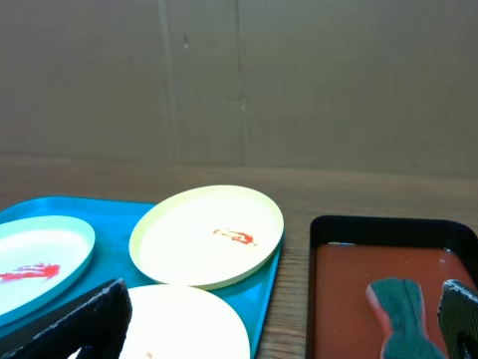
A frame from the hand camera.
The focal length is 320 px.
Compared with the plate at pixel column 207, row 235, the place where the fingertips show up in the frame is lower.
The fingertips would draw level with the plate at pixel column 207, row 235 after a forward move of 273 millimetres.
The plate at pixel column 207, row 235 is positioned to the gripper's left.
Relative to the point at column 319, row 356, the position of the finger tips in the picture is higher.
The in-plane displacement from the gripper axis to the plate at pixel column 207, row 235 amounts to 98 millimetres to the left and 167 millimetres down.
